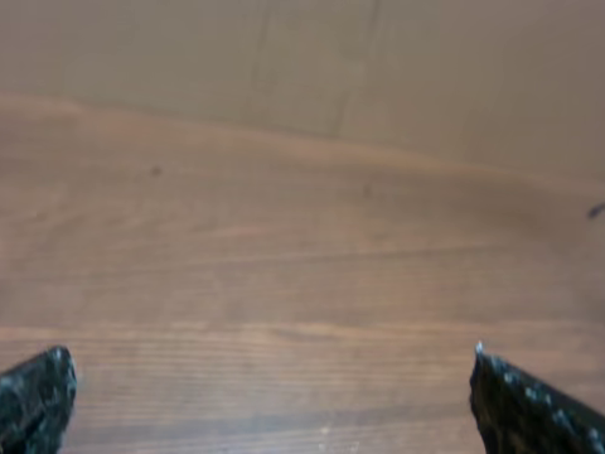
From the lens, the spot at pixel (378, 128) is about 668 mm away.
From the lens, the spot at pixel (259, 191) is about 459 mm away.
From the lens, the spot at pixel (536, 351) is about 368 mm away.
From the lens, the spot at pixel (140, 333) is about 268 mm away.
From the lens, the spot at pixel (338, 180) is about 533 mm away.
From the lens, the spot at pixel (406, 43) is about 600 mm away.
